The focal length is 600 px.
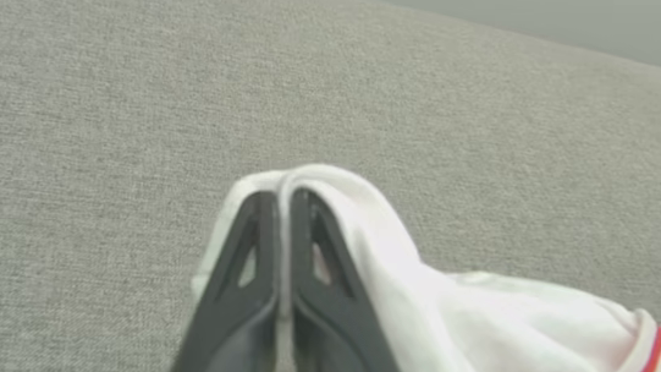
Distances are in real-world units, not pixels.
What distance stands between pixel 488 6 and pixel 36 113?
0.598 metres

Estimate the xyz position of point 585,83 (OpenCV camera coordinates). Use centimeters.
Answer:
(17.3, -7.0, 42.6)

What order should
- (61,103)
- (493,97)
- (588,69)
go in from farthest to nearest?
(588,69), (493,97), (61,103)

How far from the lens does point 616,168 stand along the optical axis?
0.343 meters

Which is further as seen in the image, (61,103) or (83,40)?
(83,40)

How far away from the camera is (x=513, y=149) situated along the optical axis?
0.316m

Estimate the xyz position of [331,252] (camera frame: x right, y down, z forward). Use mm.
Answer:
(0, 10, 92)

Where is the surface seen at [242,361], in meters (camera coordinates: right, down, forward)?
(-0.010, 0.021, 0.071)

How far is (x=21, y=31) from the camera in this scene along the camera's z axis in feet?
0.819

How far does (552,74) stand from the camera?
0.421 m

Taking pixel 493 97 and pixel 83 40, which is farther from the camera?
pixel 493 97

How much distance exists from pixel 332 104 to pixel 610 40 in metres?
0.605

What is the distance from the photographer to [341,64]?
32.3cm

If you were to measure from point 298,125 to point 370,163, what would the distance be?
36 mm

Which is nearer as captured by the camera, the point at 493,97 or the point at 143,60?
the point at 143,60

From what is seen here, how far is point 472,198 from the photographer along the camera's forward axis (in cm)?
27.5

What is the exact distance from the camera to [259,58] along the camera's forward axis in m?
0.298

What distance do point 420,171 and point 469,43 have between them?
179 mm

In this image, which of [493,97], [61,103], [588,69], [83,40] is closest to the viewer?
[61,103]

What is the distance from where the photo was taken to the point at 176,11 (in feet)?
1.011

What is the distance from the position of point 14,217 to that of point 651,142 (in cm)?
36.1

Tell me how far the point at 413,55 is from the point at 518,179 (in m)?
0.105

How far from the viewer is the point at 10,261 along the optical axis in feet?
0.568
